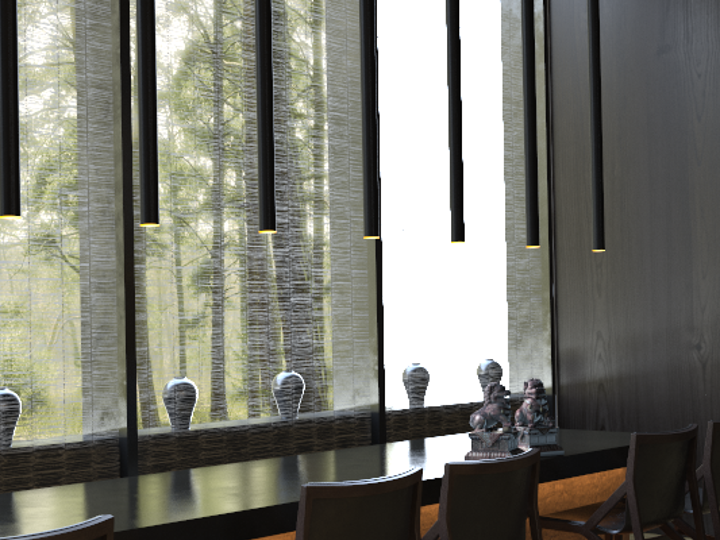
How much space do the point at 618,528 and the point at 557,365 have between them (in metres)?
2.82

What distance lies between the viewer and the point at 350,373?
20.8 feet

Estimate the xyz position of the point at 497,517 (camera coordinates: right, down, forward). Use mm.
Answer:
(440, 794, 3786)

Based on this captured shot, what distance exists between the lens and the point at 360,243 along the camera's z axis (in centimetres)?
631

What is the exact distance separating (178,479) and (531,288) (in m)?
3.48

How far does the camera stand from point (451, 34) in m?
4.94

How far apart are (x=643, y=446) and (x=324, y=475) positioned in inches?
46.7

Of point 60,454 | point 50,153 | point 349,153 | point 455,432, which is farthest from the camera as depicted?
point 50,153

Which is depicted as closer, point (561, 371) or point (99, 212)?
point (99, 212)

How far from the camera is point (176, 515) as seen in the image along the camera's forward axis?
357 centimetres

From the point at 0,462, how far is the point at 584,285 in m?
3.65

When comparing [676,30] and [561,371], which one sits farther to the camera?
[561,371]

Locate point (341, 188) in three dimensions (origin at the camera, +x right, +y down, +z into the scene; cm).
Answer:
(-10, -43, 642)

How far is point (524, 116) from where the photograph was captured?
529cm

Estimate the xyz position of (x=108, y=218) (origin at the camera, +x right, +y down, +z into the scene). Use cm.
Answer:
(-106, -22, 521)

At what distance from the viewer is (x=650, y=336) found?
22.3 feet

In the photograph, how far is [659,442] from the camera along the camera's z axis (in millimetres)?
4368

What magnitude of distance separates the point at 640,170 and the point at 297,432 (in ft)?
8.42

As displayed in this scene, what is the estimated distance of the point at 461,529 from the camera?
3680 mm

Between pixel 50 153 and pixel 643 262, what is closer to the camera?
pixel 643 262

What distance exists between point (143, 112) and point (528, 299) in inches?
156

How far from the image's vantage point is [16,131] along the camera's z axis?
356 cm

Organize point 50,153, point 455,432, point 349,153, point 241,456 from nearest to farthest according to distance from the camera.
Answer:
point 241,456 < point 349,153 < point 455,432 < point 50,153
